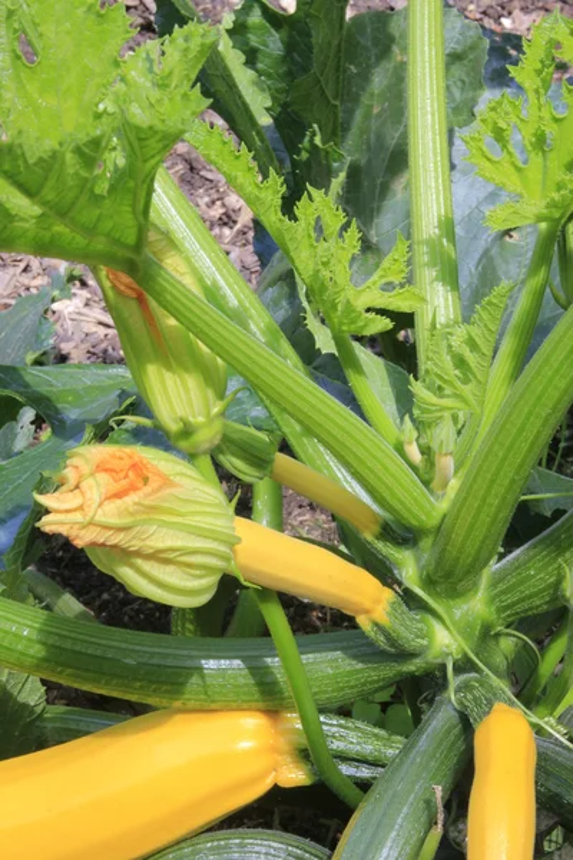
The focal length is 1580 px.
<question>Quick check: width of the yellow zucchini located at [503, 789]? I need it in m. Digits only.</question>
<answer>0.026</answer>
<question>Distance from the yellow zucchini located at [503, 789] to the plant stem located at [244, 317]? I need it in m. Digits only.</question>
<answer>0.258</answer>
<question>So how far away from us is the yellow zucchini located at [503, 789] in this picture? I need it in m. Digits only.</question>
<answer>0.658</answer>
